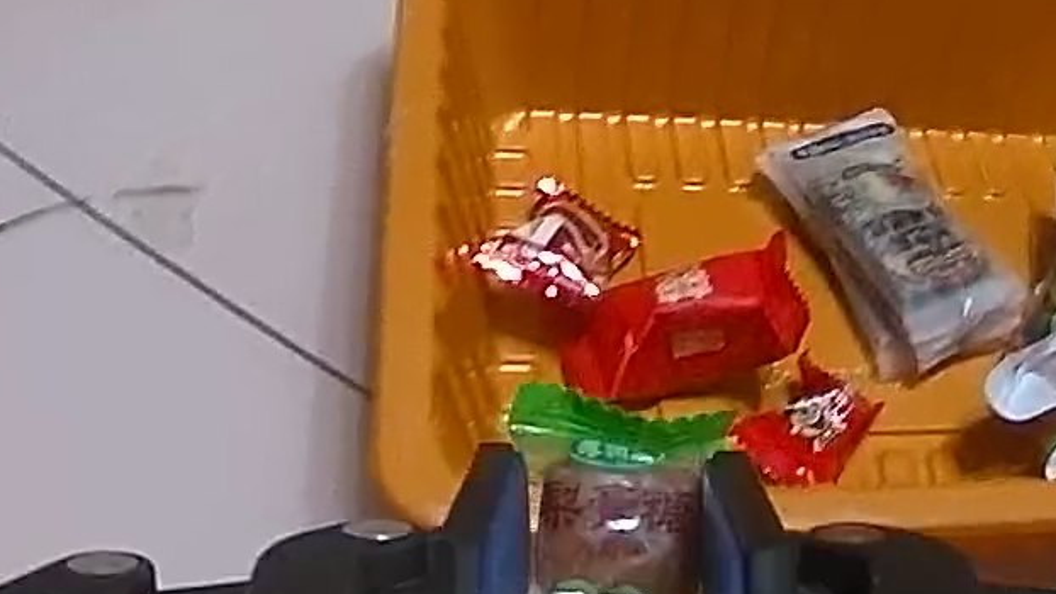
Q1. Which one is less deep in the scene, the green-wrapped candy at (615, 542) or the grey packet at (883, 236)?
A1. green-wrapped candy

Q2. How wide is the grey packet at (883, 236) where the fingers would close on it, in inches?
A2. 1.7

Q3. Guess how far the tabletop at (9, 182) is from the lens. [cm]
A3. 36.5

